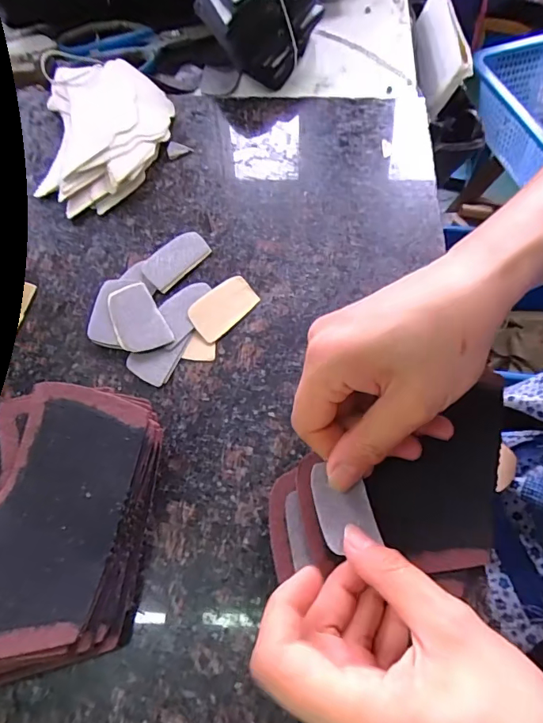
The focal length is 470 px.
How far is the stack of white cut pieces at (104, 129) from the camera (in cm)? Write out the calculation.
Opposite edges: (104, 63), (104, 213)
Real size ~ 12.2 cm
Apparent size = 213 - 63 = 150 px
Distance = focal length * real size / apparent size = 470 * 12.2 / 150 = 38.2 cm
